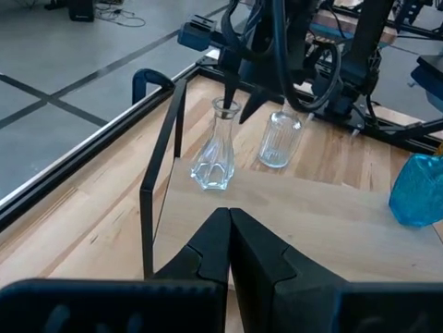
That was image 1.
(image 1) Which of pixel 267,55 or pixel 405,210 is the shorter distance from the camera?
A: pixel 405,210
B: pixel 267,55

B

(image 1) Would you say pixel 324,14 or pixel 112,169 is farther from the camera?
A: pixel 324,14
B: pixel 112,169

A

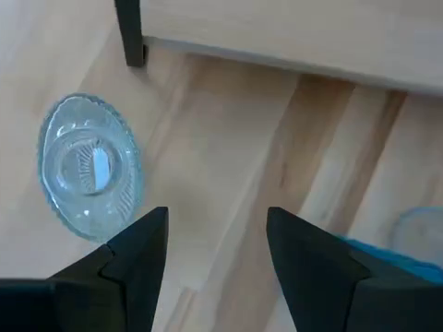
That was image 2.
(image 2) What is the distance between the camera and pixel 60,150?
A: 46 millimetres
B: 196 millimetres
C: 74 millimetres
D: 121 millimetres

D

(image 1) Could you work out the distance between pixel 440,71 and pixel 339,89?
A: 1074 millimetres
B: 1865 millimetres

B

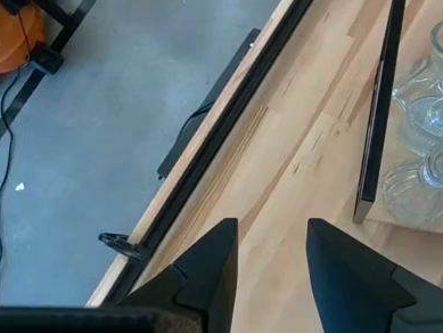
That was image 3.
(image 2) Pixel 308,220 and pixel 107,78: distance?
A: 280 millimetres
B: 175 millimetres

B

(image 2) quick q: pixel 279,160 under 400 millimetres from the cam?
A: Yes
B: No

A

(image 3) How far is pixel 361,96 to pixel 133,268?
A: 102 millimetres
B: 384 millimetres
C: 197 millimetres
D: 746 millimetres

B

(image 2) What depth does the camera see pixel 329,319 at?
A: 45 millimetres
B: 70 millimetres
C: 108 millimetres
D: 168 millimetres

B

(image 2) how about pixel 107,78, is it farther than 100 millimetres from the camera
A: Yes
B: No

A

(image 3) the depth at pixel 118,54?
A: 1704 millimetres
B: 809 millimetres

A

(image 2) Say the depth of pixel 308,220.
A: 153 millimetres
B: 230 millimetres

B

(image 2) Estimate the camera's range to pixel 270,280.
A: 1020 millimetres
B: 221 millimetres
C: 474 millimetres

B

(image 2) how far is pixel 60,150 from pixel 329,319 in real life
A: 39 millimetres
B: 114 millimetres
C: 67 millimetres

B

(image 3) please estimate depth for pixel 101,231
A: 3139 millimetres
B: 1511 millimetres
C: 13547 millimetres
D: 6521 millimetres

B

